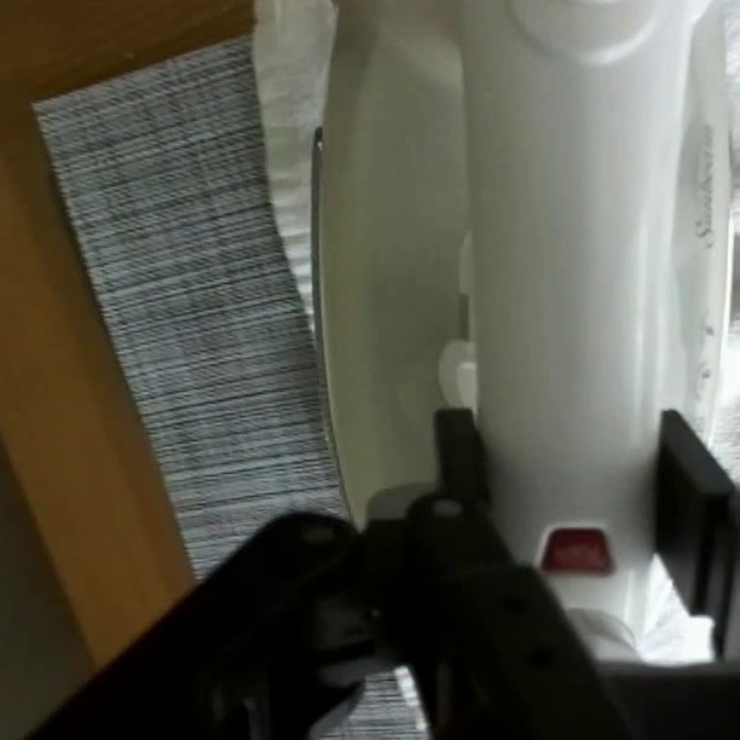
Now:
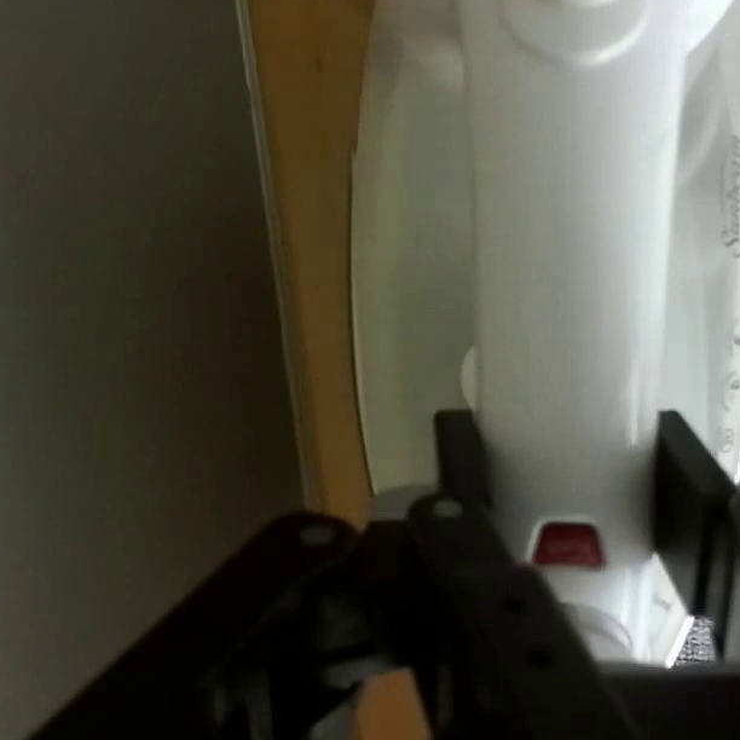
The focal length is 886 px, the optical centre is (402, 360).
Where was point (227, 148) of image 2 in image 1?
hidden
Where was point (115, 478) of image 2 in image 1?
out of view
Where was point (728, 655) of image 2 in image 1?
on the gripper
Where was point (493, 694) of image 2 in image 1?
on the gripper
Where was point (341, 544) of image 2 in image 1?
on the gripper
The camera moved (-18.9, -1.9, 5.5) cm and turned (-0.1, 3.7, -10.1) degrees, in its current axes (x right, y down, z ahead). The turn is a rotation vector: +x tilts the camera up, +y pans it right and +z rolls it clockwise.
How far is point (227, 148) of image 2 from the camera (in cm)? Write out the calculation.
Match in image 1: hidden, so can't triangulate
Estimated depth ≈ 81.8 cm
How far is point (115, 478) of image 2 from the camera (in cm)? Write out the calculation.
Match in image 1: out of view, so can't triangulate
Estimated depth ≈ 64.0 cm
